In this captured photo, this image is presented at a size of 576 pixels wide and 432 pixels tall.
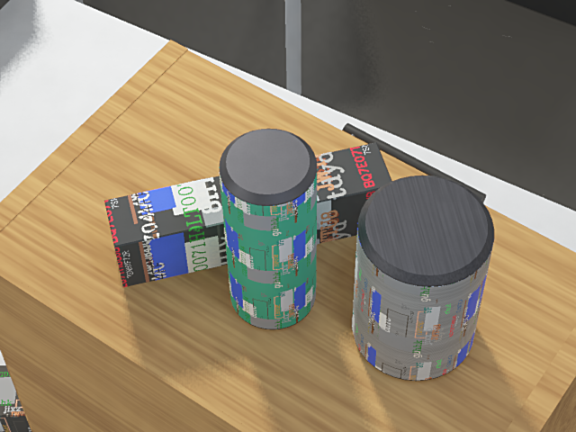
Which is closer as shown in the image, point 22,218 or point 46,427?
point 22,218

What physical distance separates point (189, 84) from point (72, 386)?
8.91 inches

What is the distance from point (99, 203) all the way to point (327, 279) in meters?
0.161

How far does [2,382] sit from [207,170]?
1.066 feet

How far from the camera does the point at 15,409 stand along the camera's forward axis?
3.383 ft

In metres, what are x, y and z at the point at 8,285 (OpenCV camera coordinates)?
(-0.177, 0.044, 0.795)

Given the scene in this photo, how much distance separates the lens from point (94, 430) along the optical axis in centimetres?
90.1

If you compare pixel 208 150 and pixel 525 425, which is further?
pixel 208 150

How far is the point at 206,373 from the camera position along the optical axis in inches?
29.44

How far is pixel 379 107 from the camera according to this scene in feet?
7.838

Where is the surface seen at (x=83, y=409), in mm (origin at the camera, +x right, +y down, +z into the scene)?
(-144, 136, 881)

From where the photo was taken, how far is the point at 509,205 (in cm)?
119.4

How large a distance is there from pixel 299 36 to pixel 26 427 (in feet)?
4.441

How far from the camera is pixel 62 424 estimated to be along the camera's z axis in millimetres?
939

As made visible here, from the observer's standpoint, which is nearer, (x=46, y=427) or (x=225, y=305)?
(x=225, y=305)

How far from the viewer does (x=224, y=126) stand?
86.3 centimetres

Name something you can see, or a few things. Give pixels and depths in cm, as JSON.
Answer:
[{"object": "can", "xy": [270, 226], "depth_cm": 67.4}]

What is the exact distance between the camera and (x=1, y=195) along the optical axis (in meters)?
1.209
